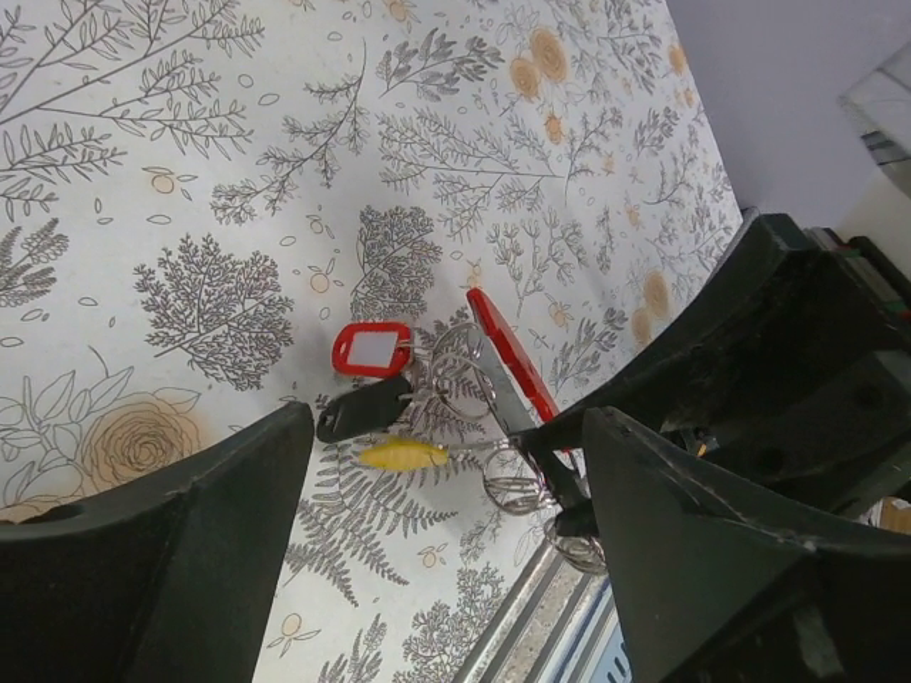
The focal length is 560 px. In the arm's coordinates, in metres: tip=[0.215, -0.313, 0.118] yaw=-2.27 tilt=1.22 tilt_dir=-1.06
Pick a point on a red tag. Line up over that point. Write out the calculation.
Red tag: at (367, 349)
Spot straight below the gripper: (267, 432)
Offset right in the image ≈ 0.029 m
Offset up in the image ≈ 0.034 m
Image right, in the arm's axes = (cos(yaw), sin(yaw)) = (cos(-2.27), sin(-2.27)) = (-0.644, -0.765)
Image up, in the arm's axes = (-sin(yaw), cos(yaw)) = (0.765, -0.644)
Move = offset right · image right + offset up · image up = 0.029 · (-0.644, -0.765) + 0.034 · (0.765, -0.644) = (0.007, -0.044) m
New position = tip + move = (0.215, -0.313) + (0.007, -0.044) = (0.222, -0.357) m
Length of the move = √(0.007² + (-0.044)²) = 0.045 m
Lined up before moving (within 0.02 m)? 0.045 ≥ 0.02, so no
